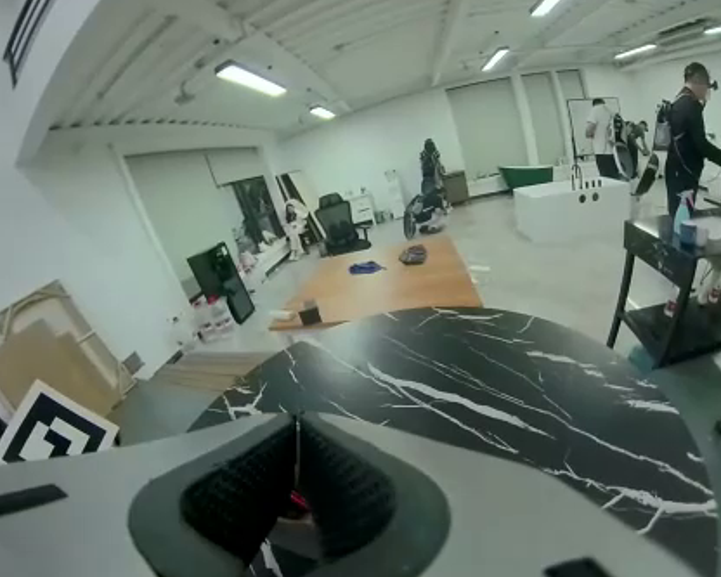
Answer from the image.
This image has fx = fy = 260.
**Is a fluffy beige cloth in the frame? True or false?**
false

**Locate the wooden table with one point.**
column 387, row 279

